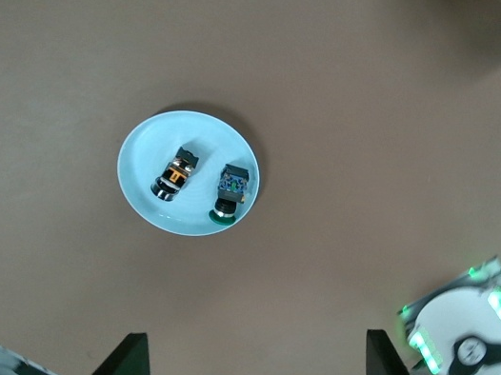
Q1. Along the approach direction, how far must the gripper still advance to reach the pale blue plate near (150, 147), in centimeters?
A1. 33cm.

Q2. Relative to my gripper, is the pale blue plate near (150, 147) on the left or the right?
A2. Easy: left.

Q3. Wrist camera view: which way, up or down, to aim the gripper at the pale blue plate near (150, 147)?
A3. It has to go up to point at the pale blue plate near (150, 147).

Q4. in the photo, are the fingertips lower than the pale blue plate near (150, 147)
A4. Yes.

